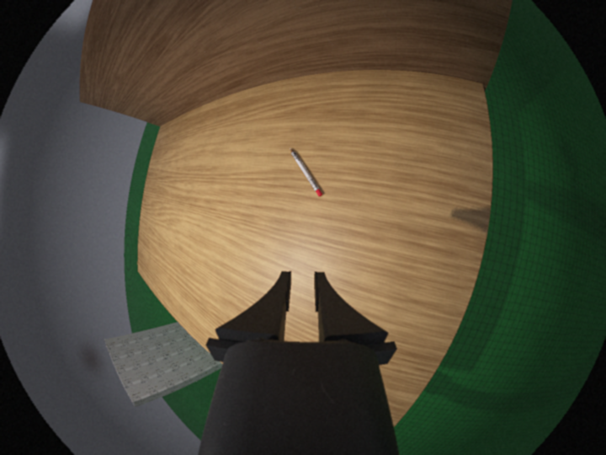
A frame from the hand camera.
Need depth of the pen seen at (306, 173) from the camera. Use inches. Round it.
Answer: It's 14 inches away.
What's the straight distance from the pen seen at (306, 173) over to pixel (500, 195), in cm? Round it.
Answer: They're about 94 centimetres apart.
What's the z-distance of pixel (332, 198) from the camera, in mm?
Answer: 349 millimetres or so.
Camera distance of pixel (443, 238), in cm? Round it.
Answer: Approximately 26 centimetres.
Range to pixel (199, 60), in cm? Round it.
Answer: 33 centimetres or so.
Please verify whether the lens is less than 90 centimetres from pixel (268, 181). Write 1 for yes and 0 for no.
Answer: 1
